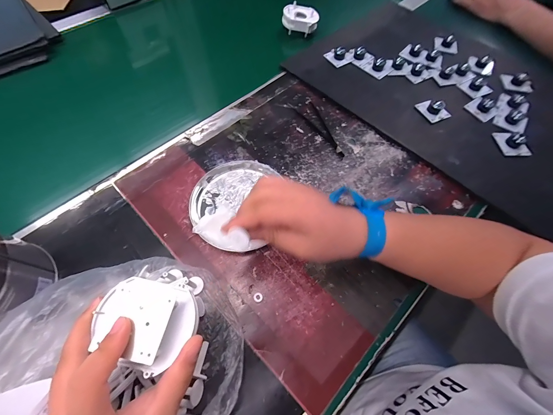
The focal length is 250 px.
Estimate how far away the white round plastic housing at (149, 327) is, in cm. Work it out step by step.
Edges: (103, 297), (189, 338)
Actual size ≈ 6.9 cm
Size in the image = sqrt((189 - 103)^2 + (338 - 297)^2) = 95 px
Depth = focal length * actual size / size in the image = 250 * 6.9 / 95 = 18.2 cm
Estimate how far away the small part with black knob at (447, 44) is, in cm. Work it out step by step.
Edges: (433, 44), (457, 44)
Actual size ≈ 4.7 cm
Size in the image = 457 - 433 = 24 px
Depth = focal length * actual size / size in the image = 250 * 4.7 / 24 = 49.0 cm
